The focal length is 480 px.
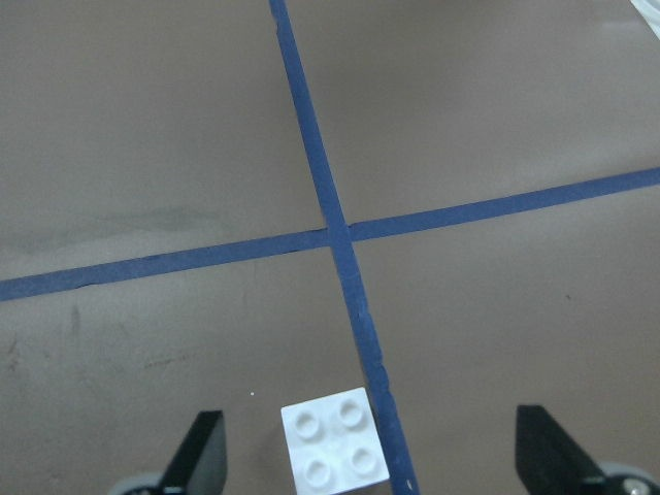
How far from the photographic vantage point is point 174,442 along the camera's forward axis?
0.182 meters

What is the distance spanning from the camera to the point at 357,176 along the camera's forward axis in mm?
245

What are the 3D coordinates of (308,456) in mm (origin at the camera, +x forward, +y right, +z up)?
(163, -9, -73)

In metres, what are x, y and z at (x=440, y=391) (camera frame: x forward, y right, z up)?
(0.196, 0.043, -0.060)

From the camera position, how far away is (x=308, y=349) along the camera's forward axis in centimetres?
20.2

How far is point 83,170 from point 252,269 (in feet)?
0.341

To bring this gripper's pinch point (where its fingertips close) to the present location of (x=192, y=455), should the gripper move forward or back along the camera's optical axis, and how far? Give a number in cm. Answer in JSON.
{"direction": "back", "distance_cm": 4.1}

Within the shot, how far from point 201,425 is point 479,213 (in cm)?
16.4

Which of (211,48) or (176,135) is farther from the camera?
(211,48)

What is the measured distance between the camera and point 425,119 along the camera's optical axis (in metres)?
0.266

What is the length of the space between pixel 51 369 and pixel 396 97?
0.217m

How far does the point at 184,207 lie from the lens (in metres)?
0.232

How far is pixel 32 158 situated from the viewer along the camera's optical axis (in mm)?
242

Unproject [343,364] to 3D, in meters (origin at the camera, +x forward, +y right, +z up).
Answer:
(0.199, 0.003, -0.050)

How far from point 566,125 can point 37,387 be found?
290 millimetres

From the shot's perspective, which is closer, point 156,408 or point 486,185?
point 156,408

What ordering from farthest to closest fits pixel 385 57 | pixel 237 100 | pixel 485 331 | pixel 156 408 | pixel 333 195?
pixel 385 57 > pixel 237 100 > pixel 333 195 > pixel 485 331 > pixel 156 408

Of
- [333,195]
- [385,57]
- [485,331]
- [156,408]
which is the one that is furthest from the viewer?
[385,57]

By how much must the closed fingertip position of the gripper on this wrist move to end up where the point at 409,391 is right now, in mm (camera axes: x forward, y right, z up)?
(35, 19, 0)

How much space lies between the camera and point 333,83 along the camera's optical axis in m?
0.277

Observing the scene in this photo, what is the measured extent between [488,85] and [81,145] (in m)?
0.229

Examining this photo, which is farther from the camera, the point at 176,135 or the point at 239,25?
the point at 239,25

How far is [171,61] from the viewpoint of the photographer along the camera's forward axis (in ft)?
0.915

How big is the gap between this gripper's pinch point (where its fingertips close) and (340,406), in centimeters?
1.4

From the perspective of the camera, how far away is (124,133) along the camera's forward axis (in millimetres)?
252

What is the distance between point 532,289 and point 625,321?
4.2 cm

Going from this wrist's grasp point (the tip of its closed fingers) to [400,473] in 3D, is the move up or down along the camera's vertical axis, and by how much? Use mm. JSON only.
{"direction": "down", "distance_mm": 27}
